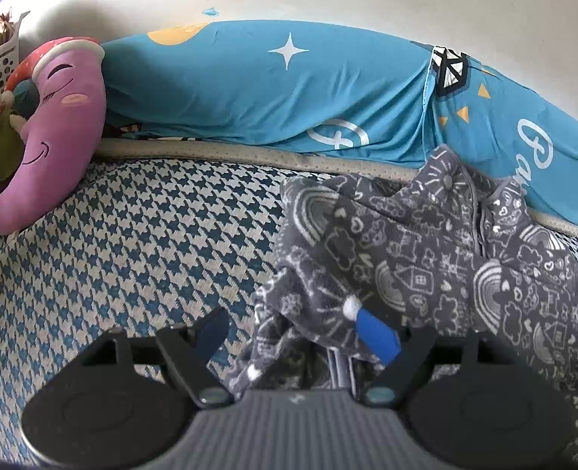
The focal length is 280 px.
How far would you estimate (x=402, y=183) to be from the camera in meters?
0.325

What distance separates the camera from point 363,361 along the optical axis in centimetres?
18.0

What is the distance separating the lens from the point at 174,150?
0.347 meters

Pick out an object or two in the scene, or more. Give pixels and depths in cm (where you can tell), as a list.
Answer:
- purple moon toy (59,136)
- long blue pillow (272,99): 33.0 cm
- bed (139,242): 26.1 cm

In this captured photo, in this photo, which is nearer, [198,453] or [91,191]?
[198,453]

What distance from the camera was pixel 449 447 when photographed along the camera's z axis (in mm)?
37

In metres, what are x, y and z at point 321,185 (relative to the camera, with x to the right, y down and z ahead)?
(0.031, -0.046, 0.262)

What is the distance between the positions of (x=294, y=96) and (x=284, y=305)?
0.850 ft

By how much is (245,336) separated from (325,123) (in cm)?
26.4

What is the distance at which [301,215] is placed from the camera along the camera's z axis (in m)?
0.227

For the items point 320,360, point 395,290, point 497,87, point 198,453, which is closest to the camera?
point 198,453

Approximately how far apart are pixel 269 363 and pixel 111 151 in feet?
1.229

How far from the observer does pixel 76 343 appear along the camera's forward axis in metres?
0.187

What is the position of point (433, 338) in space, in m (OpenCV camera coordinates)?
(0.049, 0.035, 0.082)

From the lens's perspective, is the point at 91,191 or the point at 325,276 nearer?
the point at 325,276

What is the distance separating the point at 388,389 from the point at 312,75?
0.339 meters

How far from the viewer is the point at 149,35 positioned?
314mm

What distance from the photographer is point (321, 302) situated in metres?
0.183
